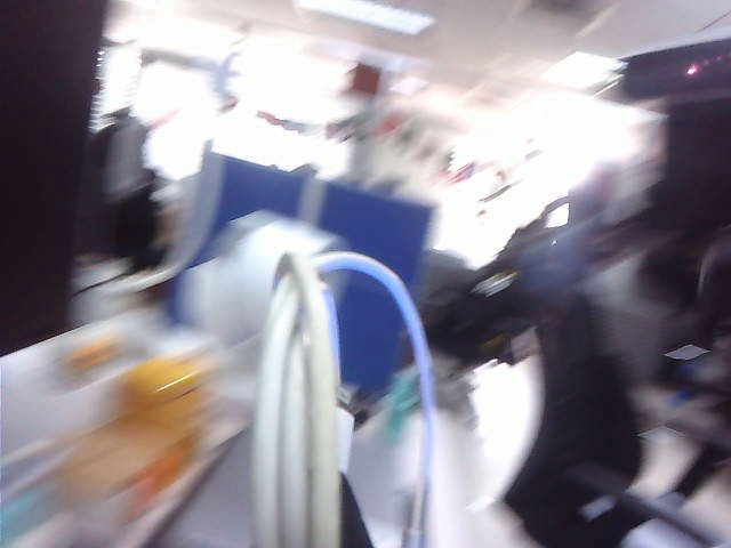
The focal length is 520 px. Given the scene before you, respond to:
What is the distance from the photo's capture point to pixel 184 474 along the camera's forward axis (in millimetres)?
600

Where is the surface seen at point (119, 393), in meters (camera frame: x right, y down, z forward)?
(-0.266, 0.123, 0.543)

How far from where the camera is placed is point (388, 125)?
13.266 feet

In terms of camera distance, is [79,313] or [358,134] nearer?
[79,313]

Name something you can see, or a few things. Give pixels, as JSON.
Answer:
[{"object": "white charging cable", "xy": [296, 389]}]

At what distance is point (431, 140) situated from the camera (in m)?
4.08

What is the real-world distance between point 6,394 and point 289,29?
3.85m

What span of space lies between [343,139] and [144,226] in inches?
65.33

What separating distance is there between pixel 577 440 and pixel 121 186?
273.9cm

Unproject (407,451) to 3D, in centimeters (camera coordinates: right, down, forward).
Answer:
(4.7, 25.6, 75.7)

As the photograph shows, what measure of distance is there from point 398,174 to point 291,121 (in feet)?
2.97

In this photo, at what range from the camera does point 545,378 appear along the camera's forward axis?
1.24 m

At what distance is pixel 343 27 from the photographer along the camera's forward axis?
3867 millimetres

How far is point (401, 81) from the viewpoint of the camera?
3994mm

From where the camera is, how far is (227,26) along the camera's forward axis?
3772mm

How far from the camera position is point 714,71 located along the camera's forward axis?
226 mm

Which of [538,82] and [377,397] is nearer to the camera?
[377,397]

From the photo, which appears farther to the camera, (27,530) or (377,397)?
(377,397)
